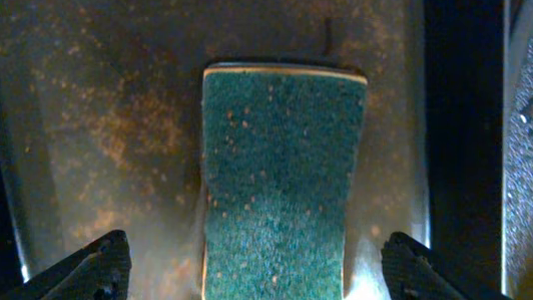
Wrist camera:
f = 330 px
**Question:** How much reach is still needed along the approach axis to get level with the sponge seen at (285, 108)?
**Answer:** 1.0 inches

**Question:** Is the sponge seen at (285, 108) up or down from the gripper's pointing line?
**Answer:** up

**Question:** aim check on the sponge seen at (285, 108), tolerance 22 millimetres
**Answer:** nope

